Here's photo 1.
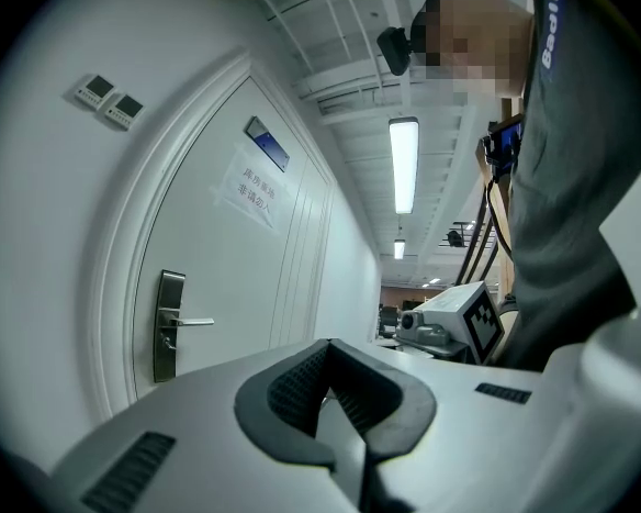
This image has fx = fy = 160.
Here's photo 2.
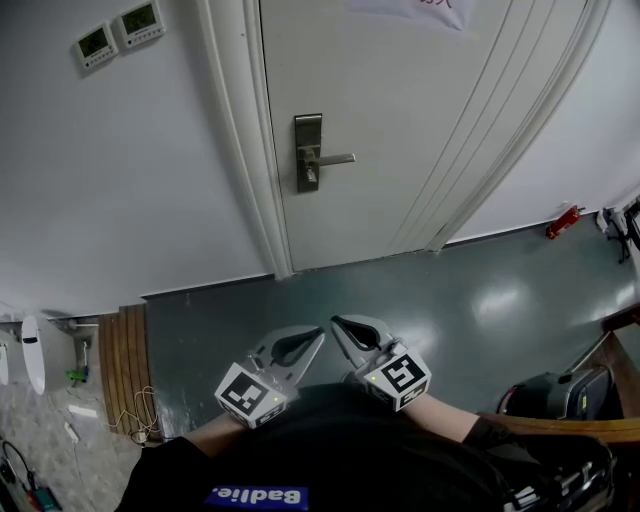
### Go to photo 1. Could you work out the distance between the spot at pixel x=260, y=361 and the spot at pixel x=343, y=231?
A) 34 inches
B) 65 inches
B) 65 inches

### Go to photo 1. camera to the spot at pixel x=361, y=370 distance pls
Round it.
3 inches

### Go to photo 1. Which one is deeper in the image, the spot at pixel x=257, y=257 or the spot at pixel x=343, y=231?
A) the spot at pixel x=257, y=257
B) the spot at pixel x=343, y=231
B) the spot at pixel x=343, y=231

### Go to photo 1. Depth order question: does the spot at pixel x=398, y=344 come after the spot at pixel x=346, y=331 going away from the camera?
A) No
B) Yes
A) No

